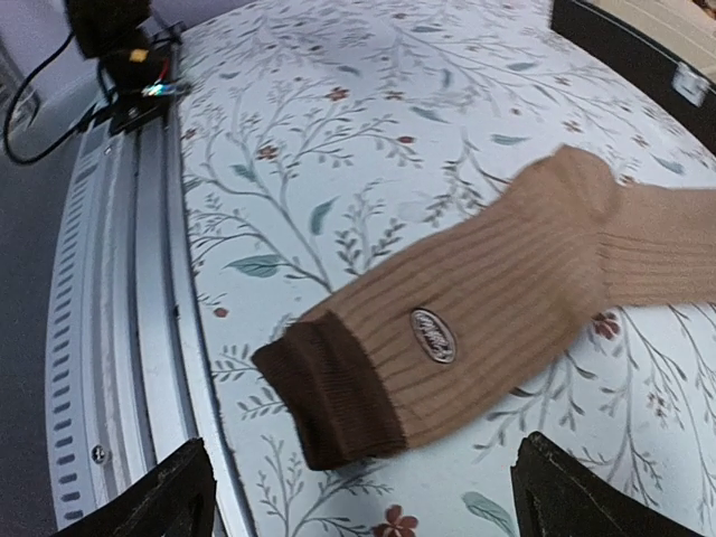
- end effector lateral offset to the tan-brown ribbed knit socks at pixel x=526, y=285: Right by 0.07 metres.
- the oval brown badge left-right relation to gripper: Right.
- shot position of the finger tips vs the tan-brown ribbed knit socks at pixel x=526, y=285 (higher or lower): Lower.
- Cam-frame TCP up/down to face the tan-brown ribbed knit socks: Up.
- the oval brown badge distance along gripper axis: 0.07 metres.
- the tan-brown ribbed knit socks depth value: 0.16 metres.
